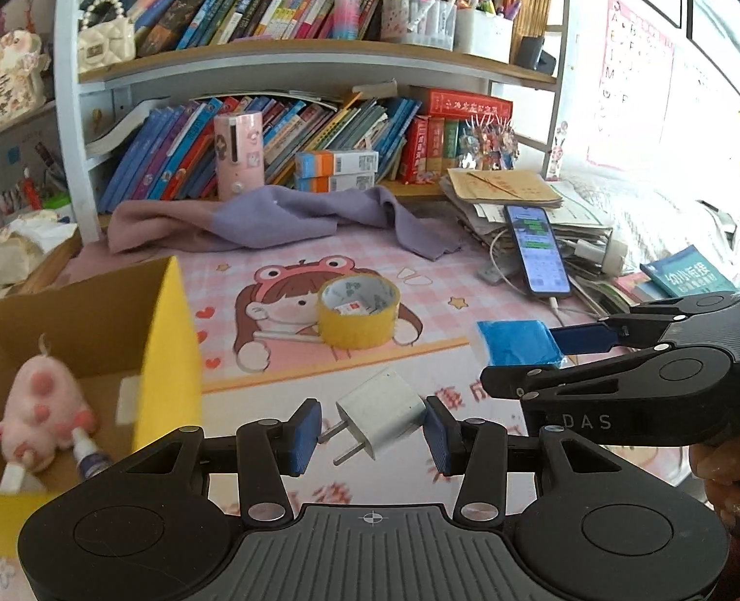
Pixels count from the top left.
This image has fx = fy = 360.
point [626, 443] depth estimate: 0.09 m.
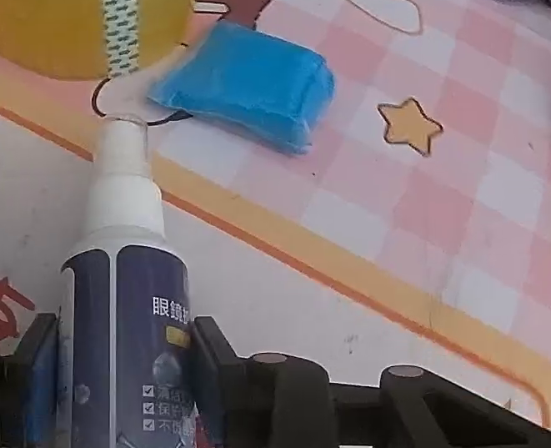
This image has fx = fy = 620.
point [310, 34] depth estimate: 0.24 m.
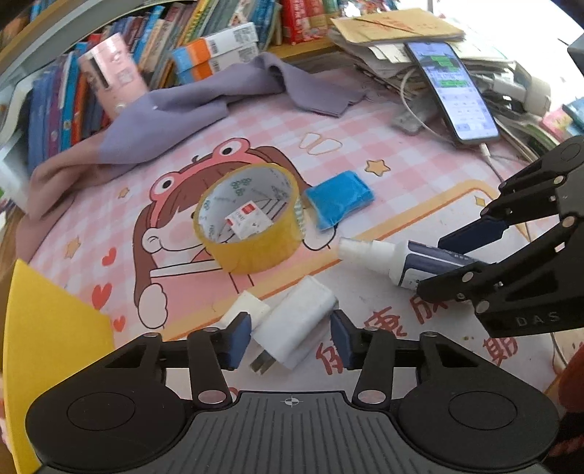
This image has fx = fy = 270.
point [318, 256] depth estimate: 0.22 m.
